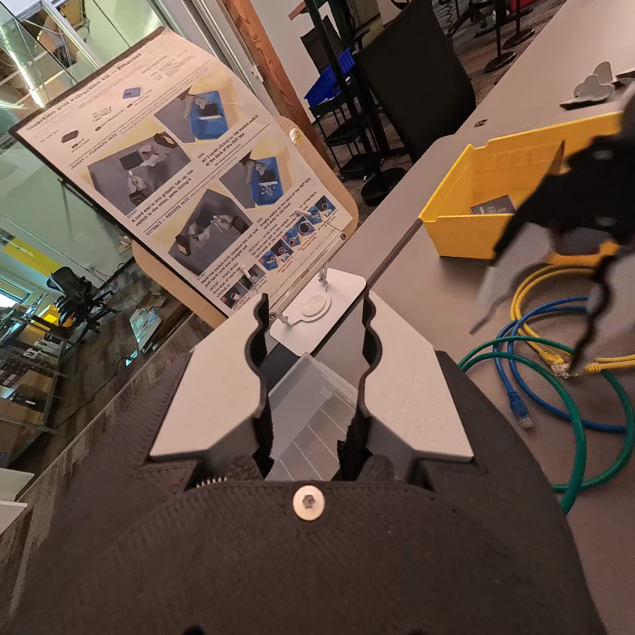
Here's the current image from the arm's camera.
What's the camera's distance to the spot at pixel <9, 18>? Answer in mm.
Roughly 2237 mm from the viewpoint.

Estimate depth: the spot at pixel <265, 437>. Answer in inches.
I'd say 3.1 in.

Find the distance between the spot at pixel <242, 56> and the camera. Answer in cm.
Estimated at 366.4 cm.

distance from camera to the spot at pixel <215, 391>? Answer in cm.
The camera is 7.8 cm from the spot at pixel <215, 391>.

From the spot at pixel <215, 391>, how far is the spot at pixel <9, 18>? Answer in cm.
Around 419.7 cm, point to point.

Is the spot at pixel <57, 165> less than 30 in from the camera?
Yes

